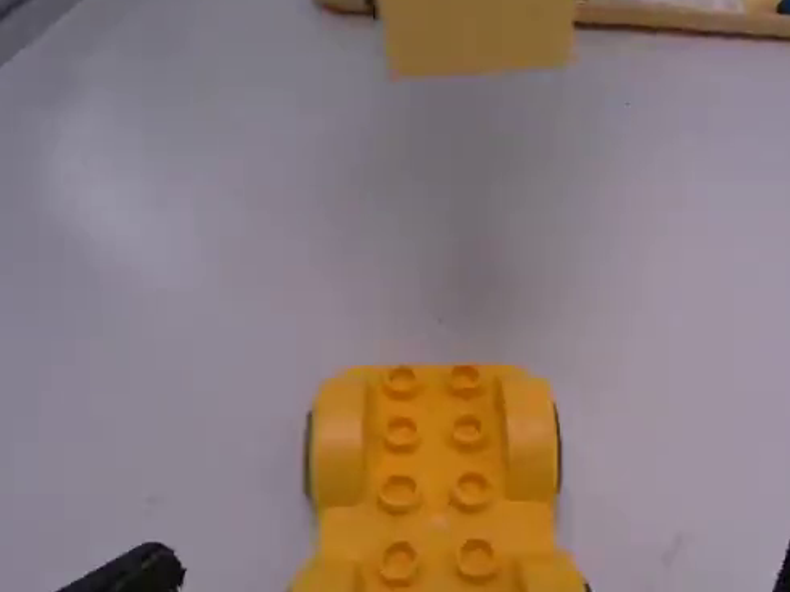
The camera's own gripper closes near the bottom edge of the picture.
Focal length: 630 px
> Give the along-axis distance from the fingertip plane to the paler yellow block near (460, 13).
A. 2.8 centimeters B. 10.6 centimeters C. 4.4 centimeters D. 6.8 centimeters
C
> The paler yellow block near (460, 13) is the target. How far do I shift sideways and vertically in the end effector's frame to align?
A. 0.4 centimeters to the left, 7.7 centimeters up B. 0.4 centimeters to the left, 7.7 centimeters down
A
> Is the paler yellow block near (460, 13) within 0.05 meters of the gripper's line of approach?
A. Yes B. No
B
